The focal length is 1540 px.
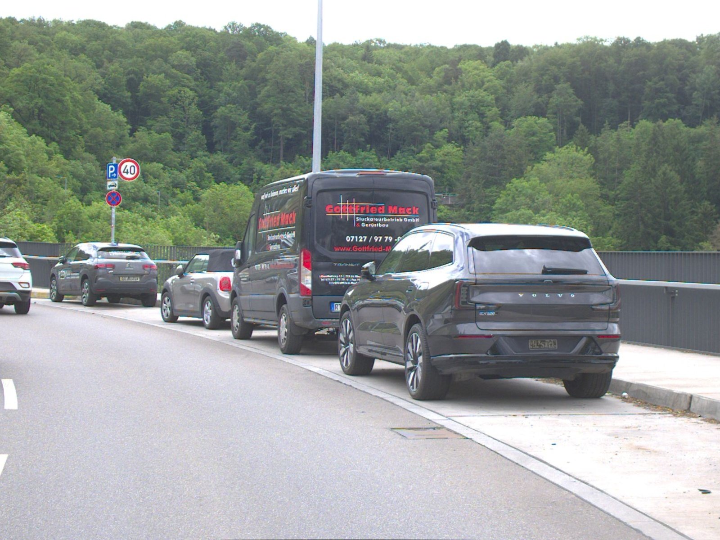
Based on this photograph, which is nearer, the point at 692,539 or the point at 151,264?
the point at 692,539

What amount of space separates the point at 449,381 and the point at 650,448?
3.18 metres

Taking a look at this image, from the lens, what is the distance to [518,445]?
39.8 feet

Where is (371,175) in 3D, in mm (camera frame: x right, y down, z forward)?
(161, -1261, 20708)

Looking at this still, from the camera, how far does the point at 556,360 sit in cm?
1430

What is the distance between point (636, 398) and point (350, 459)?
5188mm

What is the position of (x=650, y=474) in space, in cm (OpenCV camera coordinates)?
(198, 139, 1055)

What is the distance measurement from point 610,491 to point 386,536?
2.14 meters

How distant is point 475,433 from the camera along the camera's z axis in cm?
1278

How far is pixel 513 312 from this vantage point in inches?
562

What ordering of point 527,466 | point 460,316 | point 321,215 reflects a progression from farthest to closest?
1. point 321,215
2. point 460,316
3. point 527,466

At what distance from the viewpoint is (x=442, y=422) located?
1341 cm

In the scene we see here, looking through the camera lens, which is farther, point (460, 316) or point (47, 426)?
point (460, 316)

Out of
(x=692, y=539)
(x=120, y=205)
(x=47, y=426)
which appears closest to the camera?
(x=692, y=539)

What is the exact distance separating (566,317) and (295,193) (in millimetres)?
8150

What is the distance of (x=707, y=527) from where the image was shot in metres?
8.66

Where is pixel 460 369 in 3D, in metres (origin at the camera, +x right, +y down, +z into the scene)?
(0.95, 0.94, 14.72)

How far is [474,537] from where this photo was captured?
26.8ft

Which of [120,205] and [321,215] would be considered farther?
[120,205]

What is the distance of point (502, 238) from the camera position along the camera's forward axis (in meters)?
14.6

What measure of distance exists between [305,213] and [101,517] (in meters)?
12.5

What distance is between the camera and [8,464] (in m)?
10.6

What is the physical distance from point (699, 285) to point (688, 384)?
185 inches
